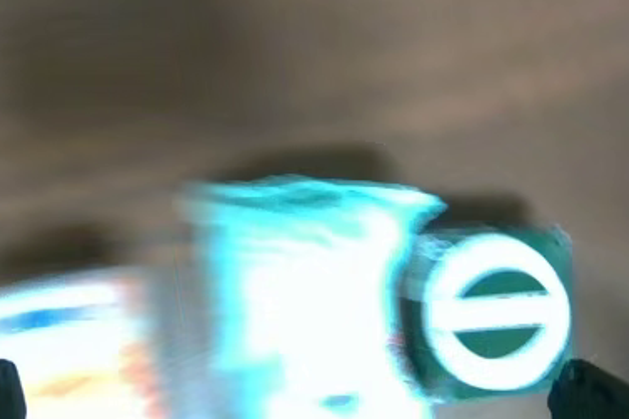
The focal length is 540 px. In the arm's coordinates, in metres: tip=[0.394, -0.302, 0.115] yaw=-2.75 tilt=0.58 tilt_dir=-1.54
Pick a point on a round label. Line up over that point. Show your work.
Round label: at (484, 256)
Going straight down, the gripper lands at: (212, 313)
Error right in the picture ≈ 0.100 m
Error up in the picture ≈ 0.022 m
Picture right, in the arm's axes = (cos(yaw), sin(yaw)) = (cos(-2.75), sin(-2.75)) = (-0.924, -0.382)
Picture up, in the arm's axes = (-sin(yaw), cos(yaw)) = (0.382, -0.924)
Move = error right × picture right + error up × picture up = 0.100 × (-0.924, -0.382) + 0.022 × (0.382, -0.924) = (-0.084, -0.059) m
New position = tip + move = (0.394, -0.302) + (-0.084, -0.059) = (0.310, -0.361) m
Distance to move = √((-0.084)² + (-0.059)²) = 0.103 m
Already lined up (within 0.02 m)? 0.103 ≥ 0.02, so no
